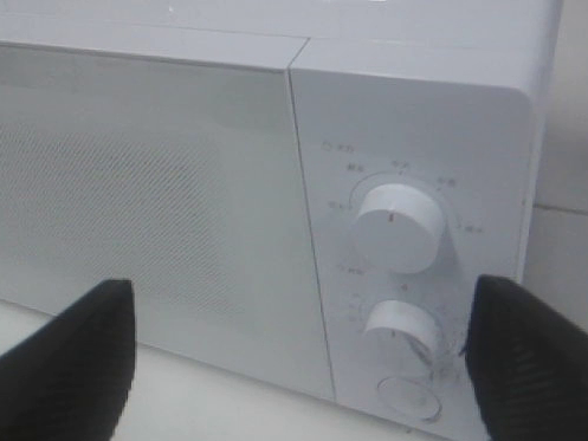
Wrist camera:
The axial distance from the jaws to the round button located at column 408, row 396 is 7 inches.
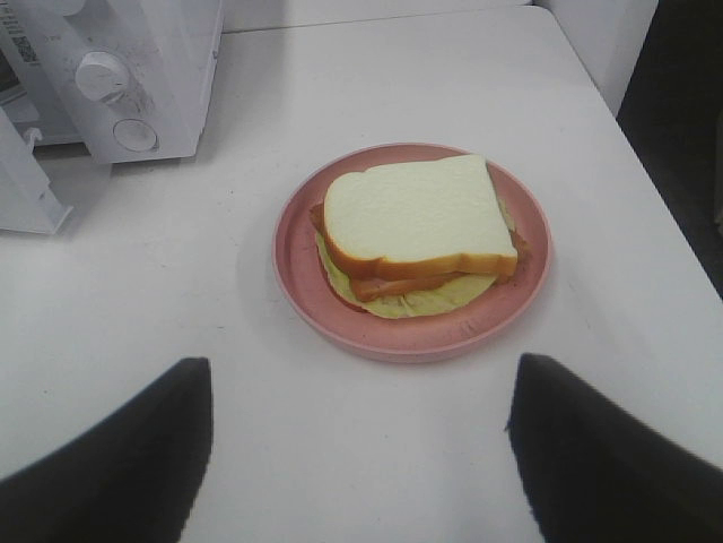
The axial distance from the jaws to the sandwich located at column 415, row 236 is 11 inches.
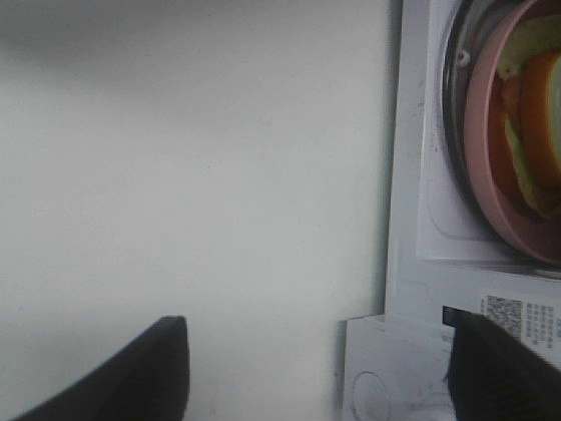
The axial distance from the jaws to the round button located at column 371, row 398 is 6 inches.
